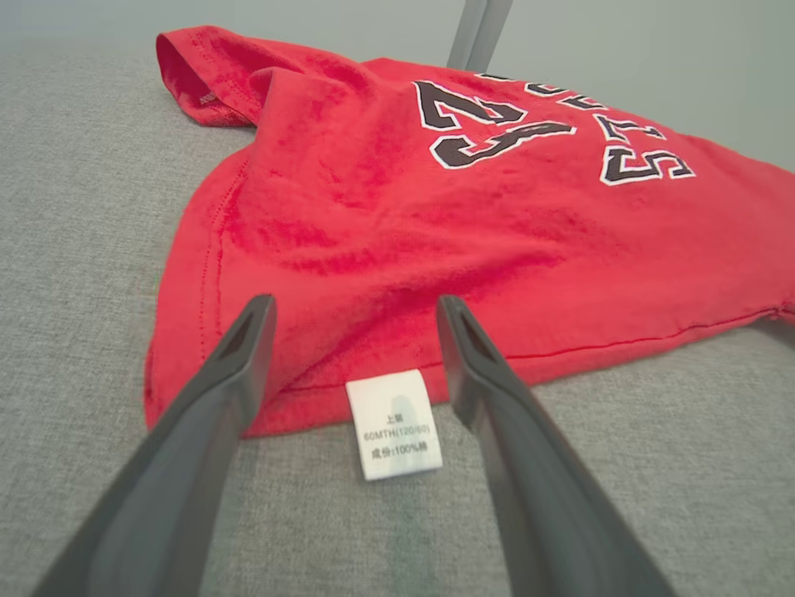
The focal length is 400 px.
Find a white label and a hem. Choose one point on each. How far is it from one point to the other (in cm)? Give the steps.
White label: at (393, 427), depth ≈ 12.6 cm
Hem: at (310, 407), depth ≈ 13.2 cm
Offset across the image ≈ 2.7 cm
Depth offset = 13.2 - 12.6 = 0.6 cm
Distance = √(offset across the image² + depth offset²) = √(2.7² + 0.6²) = 2.8 cm
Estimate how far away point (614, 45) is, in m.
0.611
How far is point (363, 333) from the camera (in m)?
0.149
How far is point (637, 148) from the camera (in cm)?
23.4
